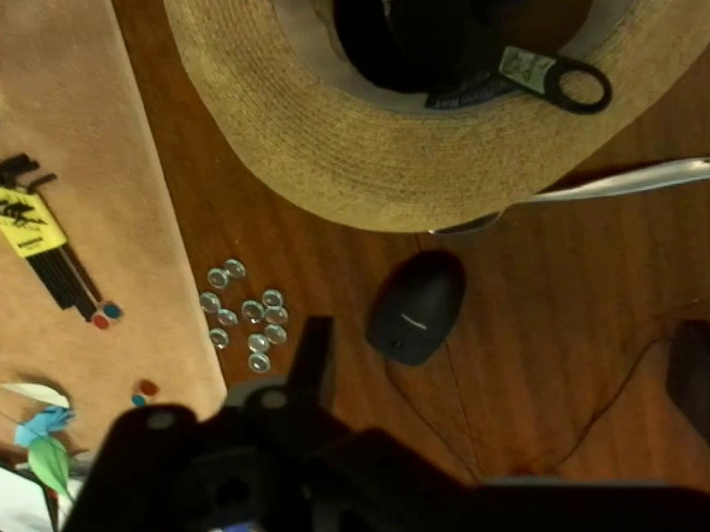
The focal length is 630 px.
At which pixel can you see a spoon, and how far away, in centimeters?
(634, 177), 42.3 centimeters

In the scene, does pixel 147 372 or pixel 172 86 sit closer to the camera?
pixel 172 86

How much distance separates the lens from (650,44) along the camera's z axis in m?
0.303

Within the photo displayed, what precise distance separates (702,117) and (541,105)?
0.157 metres

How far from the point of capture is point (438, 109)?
33.7cm

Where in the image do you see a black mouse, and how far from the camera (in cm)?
(418,310), 48.3 cm

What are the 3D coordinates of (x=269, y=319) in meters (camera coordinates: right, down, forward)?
(-0.075, 0.047, 0.563)

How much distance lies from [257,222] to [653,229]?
30.3cm

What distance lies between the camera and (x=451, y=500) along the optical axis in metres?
0.083

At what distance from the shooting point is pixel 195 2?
320 mm

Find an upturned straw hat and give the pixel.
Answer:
[378,169]

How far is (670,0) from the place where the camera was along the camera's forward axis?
293 mm

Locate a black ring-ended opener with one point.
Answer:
(553, 82)

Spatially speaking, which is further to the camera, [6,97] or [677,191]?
[6,97]

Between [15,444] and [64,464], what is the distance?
0.292 ft

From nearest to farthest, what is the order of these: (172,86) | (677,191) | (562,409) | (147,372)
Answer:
1. (677,191)
2. (172,86)
3. (562,409)
4. (147,372)

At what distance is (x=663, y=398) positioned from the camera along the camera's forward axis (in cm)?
50.2

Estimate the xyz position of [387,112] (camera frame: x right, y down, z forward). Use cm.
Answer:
(1.8, -8.3, 34.0)

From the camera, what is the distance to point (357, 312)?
536mm

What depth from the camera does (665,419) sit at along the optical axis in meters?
0.511

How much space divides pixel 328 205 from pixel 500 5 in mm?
176
